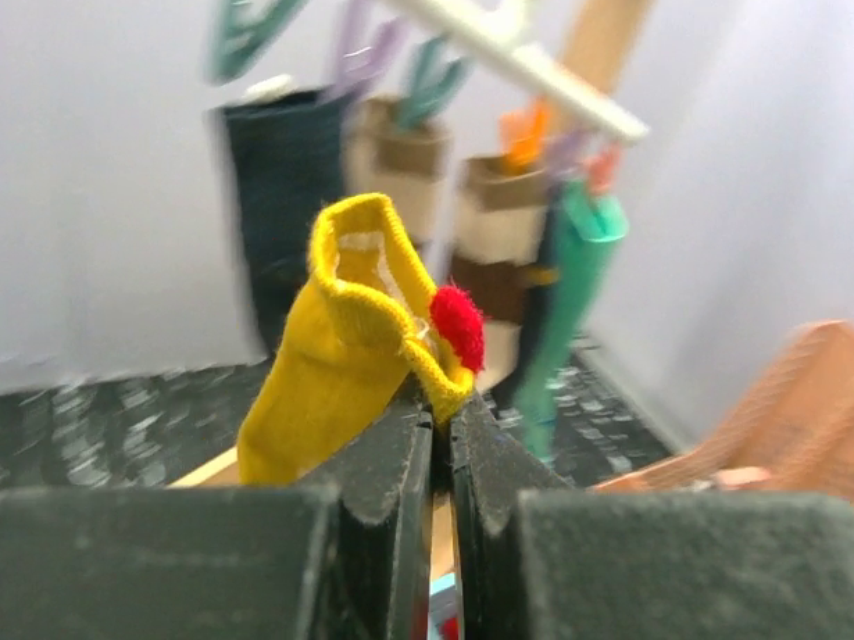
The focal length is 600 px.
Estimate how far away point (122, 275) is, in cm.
63.1
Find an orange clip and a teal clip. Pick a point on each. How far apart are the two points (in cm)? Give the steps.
Orange clip: at (524, 129), depth ~ 40.7 cm
Teal clip: at (433, 83), depth ~ 33.8 cm
Difference across the image ~ 6.0 cm
Depth difference = 40.7 - 33.8 = 6.9 cm
Total distance = sqrt(difference across the image**2 + depth difference**2) = sqrt(6.0**2 + 6.9**2) = 9.1 cm
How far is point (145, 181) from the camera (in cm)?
58.7
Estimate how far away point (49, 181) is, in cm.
54.5
